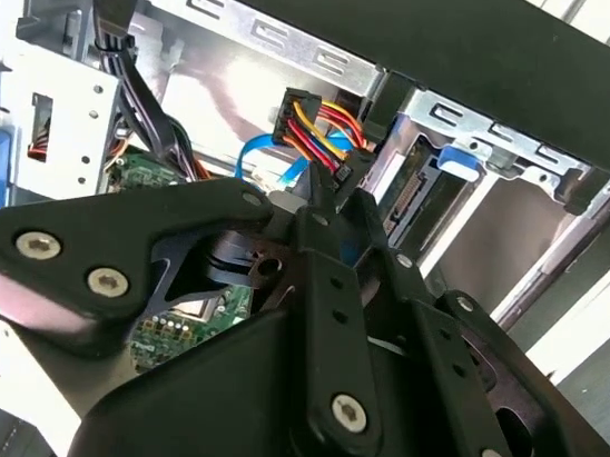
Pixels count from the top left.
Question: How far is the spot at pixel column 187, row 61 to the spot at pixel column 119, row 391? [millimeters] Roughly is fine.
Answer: The segment joining the spot at pixel column 187, row 61 and the spot at pixel column 119, row 391 has a length of 291 millimetres.

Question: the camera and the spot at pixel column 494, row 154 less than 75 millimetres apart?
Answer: no

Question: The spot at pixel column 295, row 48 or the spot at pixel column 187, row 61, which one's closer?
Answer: When the spot at pixel column 187, row 61 and the spot at pixel column 295, row 48 are compared by distance to the camera, the closer is the spot at pixel column 295, row 48.

